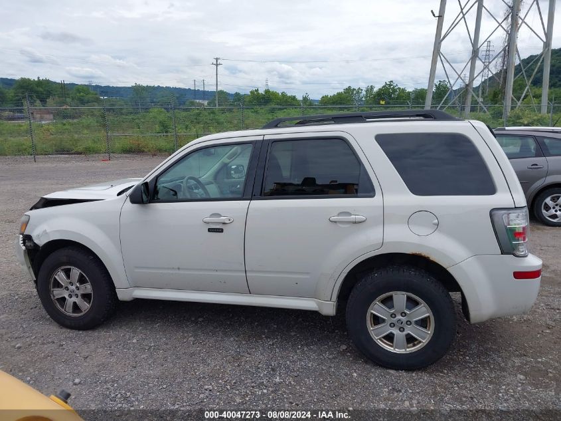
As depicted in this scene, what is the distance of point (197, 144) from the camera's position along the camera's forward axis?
4.04 m

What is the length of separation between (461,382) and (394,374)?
1.56 feet

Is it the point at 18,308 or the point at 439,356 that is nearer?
the point at 439,356

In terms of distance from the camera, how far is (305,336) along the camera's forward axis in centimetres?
414

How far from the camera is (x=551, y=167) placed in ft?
25.9

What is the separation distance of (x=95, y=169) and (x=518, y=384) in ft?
51.2

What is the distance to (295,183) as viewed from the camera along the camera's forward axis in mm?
3727

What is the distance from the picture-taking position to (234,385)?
338 centimetres

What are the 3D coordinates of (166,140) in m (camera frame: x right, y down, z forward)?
(-4.98, -3.09, 20.50)

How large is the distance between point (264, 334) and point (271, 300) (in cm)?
54

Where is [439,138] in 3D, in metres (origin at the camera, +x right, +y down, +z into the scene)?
(1.18, -0.54, 3.48)

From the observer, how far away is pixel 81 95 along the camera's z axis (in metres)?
33.6

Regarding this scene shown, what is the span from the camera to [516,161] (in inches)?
321

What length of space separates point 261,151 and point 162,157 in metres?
17.2

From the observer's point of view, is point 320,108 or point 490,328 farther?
point 320,108

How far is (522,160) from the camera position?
8148mm

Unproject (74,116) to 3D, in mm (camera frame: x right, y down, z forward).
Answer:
(-9190, -4166, 20812)

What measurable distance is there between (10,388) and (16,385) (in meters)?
0.05

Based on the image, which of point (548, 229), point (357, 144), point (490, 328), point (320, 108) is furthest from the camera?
point (320, 108)

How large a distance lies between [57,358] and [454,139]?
11.7ft

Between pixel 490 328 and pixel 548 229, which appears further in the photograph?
pixel 548 229

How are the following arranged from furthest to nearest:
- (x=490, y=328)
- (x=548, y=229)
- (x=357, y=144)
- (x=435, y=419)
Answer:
1. (x=548, y=229)
2. (x=490, y=328)
3. (x=357, y=144)
4. (x=435, y=419)

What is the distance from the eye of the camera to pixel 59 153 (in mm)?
20969
